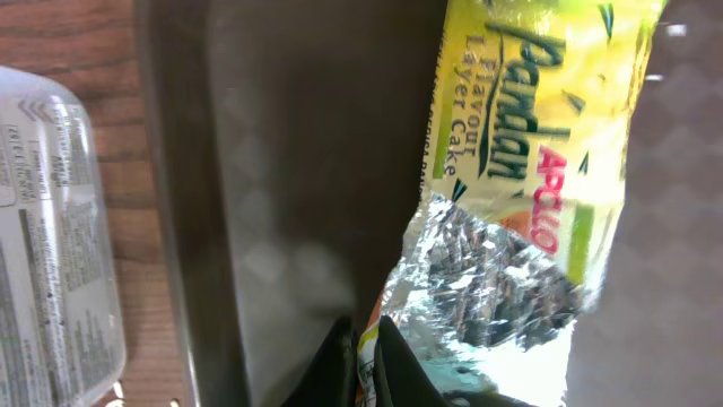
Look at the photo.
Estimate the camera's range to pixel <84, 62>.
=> Approximately 0.121 m
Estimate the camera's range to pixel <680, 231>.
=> Approximately 0.113 m
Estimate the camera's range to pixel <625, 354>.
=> Approximately 0.119 m
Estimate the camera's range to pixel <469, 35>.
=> Approximately 0.093 m
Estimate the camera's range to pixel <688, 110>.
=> Approximately 0.108 m
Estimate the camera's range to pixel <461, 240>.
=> Approximately 0.093 m
